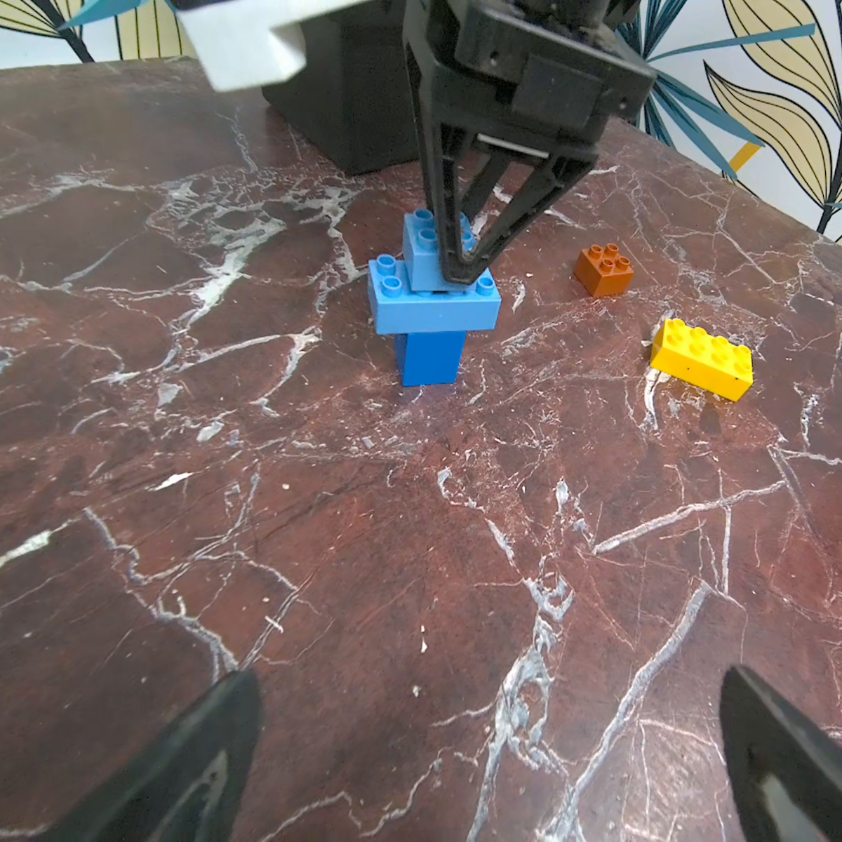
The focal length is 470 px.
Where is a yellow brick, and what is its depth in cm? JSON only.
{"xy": [699, 358], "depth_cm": 31.9}
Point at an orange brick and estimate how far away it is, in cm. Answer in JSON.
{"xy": [601, 267], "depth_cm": 35.9}
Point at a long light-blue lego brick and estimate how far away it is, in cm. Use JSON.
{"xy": [405, 311], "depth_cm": 23.1}
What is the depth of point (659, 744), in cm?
19.0
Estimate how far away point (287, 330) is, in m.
0.280
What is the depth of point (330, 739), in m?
0.169
